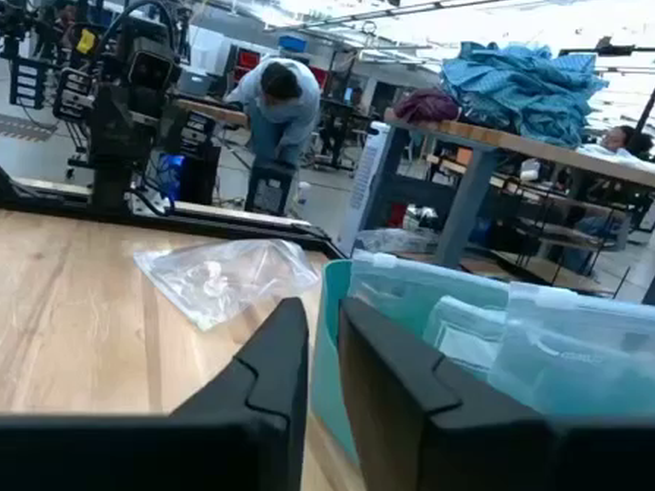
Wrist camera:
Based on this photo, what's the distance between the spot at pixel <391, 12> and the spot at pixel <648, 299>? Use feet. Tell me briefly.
Close to 13.1 feet.
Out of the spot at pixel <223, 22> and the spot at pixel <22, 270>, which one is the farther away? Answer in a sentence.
It's the spot at pixel <223, 22>.
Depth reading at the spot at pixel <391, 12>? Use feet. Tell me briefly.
Approximately 16.8 feet.
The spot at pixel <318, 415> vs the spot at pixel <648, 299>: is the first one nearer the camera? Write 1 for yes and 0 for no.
1
